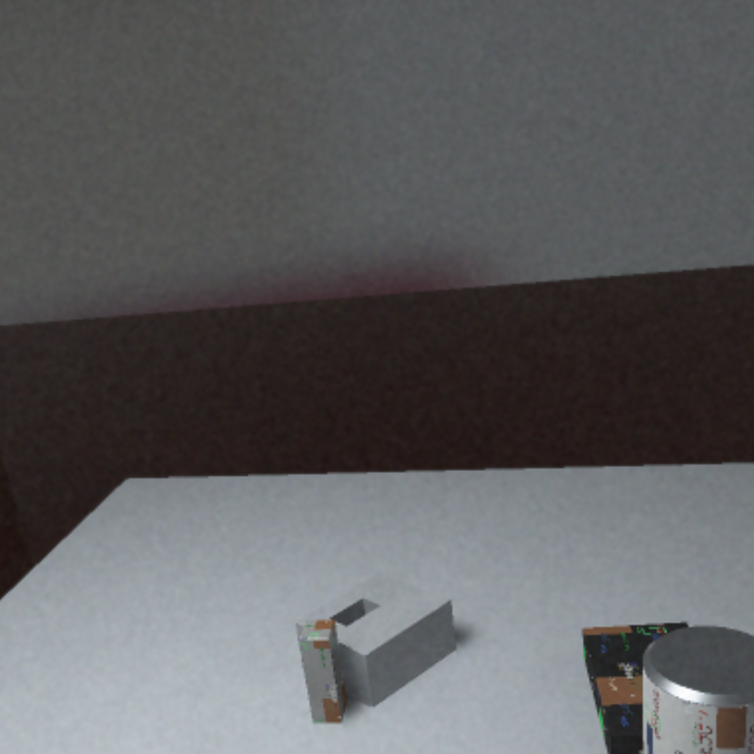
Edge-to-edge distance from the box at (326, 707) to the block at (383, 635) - 0.7 centimeters
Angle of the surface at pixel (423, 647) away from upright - 0°
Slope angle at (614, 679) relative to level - 0°
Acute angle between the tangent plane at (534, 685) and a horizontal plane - 0°
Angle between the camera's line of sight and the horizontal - 17°
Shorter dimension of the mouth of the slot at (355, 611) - 2.0 centimeters
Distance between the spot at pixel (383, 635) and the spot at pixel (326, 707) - 6.7 centimeters
